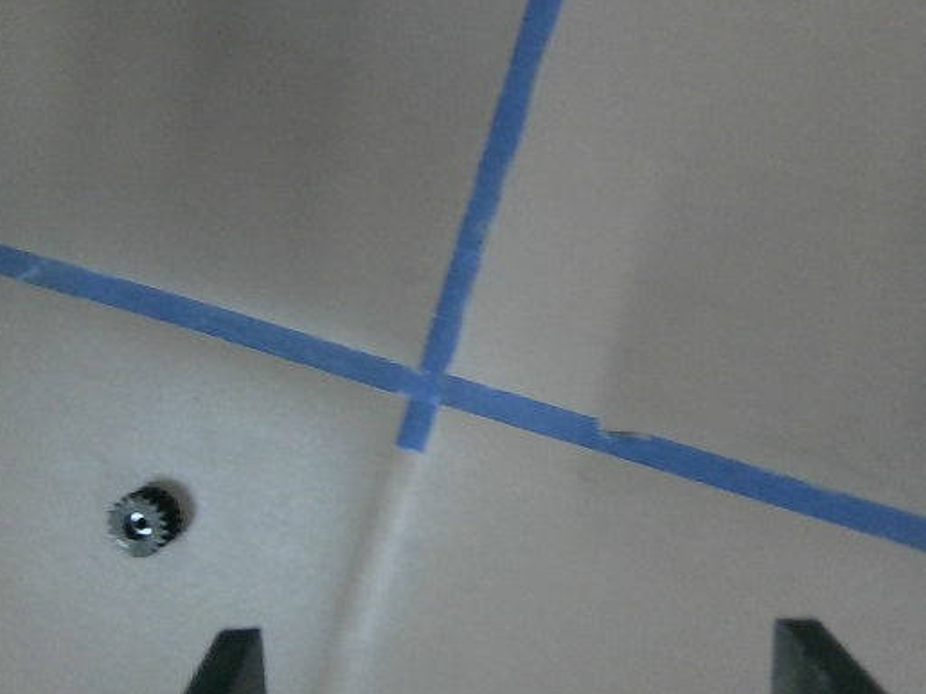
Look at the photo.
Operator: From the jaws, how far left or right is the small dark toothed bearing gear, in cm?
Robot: left 11.5 cm
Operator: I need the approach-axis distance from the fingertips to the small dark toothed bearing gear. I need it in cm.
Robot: 12.0 cm
